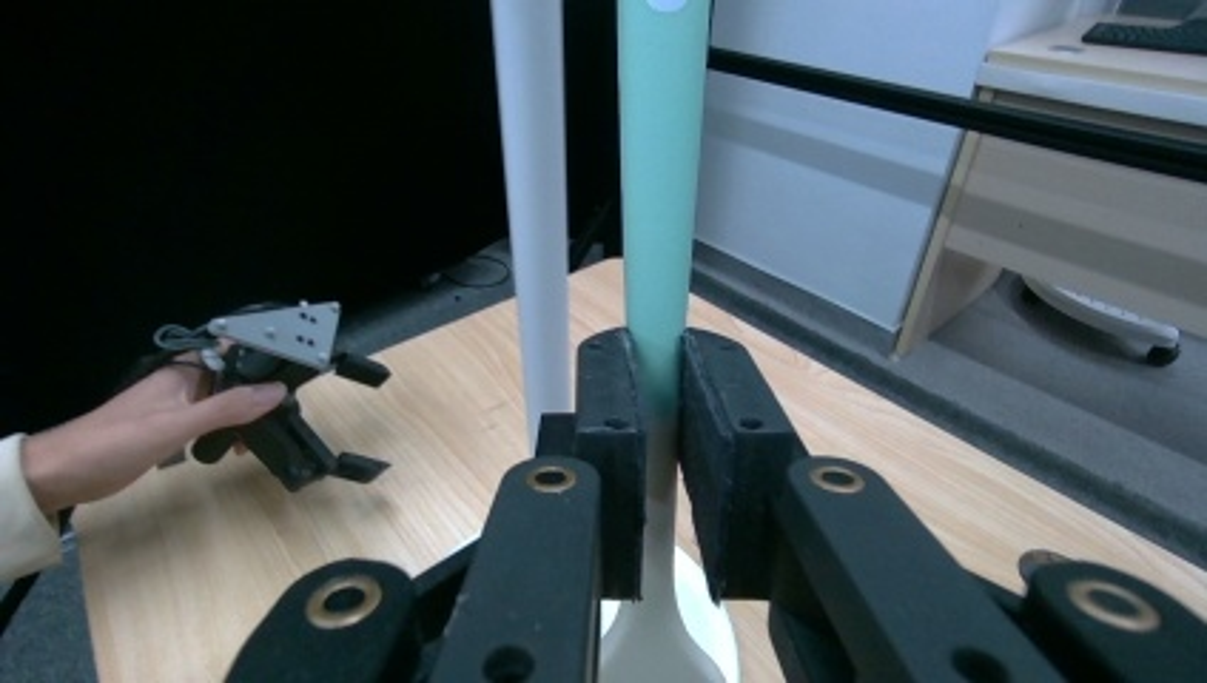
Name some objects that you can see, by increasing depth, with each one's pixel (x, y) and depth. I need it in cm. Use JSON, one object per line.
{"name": "white pole", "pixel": [553, 129], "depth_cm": 18.1}
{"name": "black metal bar", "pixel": [1100, 143], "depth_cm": 85.8}
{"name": "white desk", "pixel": [1131, 240], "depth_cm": 115.9}
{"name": "black keyboard", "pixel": [1154, 41], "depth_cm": 116.3}

